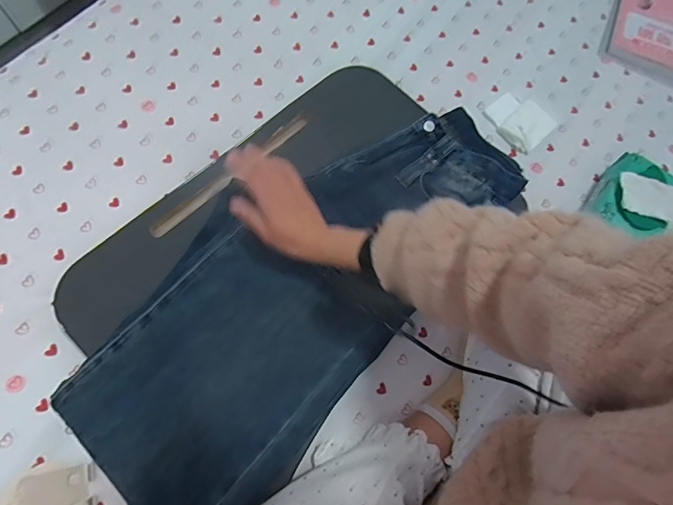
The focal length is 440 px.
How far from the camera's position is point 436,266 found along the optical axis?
0.399 m

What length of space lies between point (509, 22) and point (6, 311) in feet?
3.064

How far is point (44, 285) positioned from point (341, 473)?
1.497 feet

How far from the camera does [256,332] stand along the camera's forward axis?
1.817ft

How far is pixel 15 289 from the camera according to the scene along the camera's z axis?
0.594 metres

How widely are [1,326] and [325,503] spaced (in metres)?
0.459

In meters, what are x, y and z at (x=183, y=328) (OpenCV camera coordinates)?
(-0.186, 0.093, 0.547)

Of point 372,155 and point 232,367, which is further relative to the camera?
point 372,155

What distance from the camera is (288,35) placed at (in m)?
0.761

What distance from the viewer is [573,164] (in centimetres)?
72.7

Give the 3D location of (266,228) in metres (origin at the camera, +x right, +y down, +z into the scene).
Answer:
(-0.083, -0.029, 0.527)

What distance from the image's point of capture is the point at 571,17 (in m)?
0.793

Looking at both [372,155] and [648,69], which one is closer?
[372,155]

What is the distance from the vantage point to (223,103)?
0.717 m

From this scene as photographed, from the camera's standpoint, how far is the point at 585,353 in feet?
0.844

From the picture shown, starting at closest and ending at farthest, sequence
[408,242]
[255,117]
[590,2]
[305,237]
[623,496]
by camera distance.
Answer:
1. [623,496]
2. [408,242]
3. [305,237]
4. [255,117]
5. [590,2]

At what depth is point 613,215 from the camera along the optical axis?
24.05 inches

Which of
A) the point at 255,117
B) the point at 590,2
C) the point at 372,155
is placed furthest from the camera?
the point at 590,2

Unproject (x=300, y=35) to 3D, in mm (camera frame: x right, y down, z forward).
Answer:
(-61, -377, 764)

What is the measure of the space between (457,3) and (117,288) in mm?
759

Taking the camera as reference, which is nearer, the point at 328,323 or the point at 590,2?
the point at 328,323

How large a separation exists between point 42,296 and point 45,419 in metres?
0.156

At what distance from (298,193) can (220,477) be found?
0.341m
